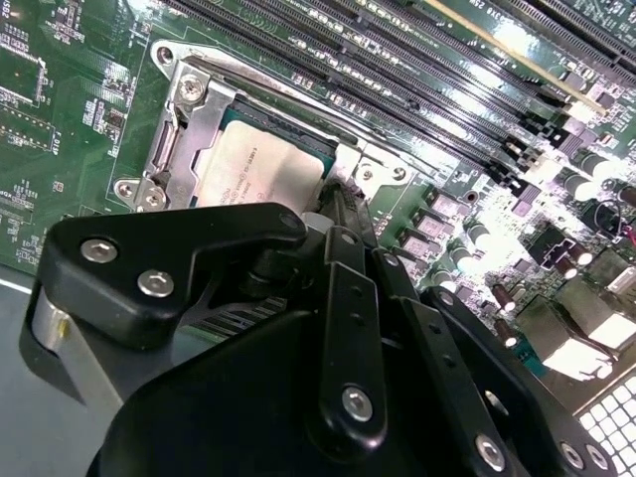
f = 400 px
camera proximity the spot at pixel <490, 68> vs the spot at pixel <477, 278>: The spot at pixel <490, 68>.
distance from camera to the spot at pixel <445, 371>: 8.1 cm.
the spot at pixel <37, 22> vs the spot at pixel <614, 318> farther: The spot at pixel <614, 318>.
camera-to-spot at pixel <351, 161> distance: 14.7 cm.
Euclidean the spot at pixel <353, 22>–the spot at pixel <477, 278>: 12.2 cm.
the spot at pixel <353, 22> distance from viewpoint: 12.8 cm.
the spot at pixel <37, 22> → the spot at pixel <490, 68> length: 15.5 cm.
